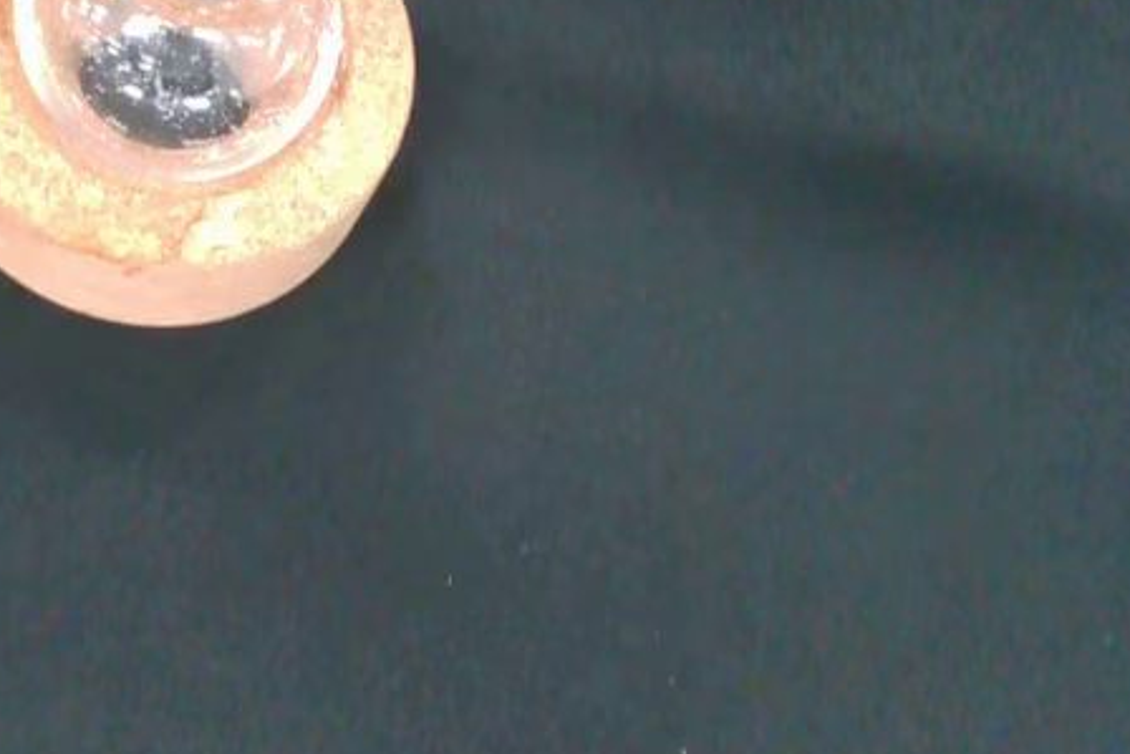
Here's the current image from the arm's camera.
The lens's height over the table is 247 millimetres.
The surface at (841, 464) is 0 millimetres above the table.
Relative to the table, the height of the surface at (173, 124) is 31 millimetres.
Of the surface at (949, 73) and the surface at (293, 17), the surface at (293, 17) is higher.
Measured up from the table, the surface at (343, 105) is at 28 millimetres.
